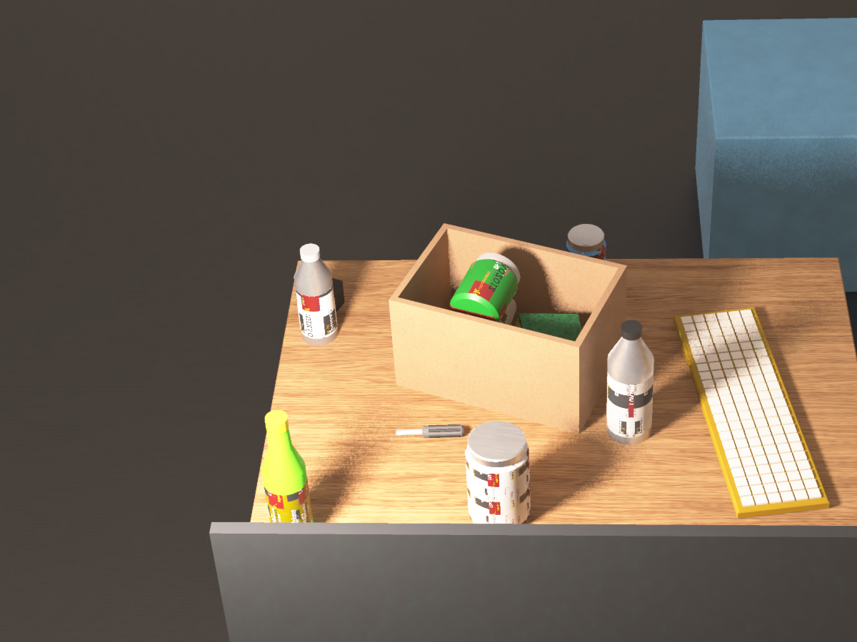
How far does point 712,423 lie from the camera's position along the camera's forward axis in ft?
8.79

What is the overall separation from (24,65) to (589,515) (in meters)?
2.90

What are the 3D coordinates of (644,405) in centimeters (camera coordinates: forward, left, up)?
(263.1, -31.2, -12.2)

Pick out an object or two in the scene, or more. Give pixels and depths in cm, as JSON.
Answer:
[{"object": "keyboard", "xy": [749, 414], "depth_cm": 268.5}, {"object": "jar", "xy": [498, 474], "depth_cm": 247.0}]

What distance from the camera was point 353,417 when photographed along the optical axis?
2.75 metres

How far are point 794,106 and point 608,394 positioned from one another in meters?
1.45

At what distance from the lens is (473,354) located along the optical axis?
8.816ft

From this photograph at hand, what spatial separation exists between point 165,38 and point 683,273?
8.072 ft

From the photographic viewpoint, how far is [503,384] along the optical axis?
2.70 m

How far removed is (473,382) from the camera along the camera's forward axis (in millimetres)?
2724

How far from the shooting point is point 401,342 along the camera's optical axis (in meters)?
2.74

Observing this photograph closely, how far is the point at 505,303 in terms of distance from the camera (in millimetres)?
2683

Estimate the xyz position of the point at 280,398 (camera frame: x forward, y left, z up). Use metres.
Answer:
(2.792, 0.227, -0.119)

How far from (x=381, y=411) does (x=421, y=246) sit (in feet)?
5.02

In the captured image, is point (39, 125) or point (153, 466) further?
point (39, 125)

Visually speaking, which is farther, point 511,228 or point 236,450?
point 511,228

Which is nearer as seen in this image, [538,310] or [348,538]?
[348,538]

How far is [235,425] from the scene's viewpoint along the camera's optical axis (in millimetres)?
3818
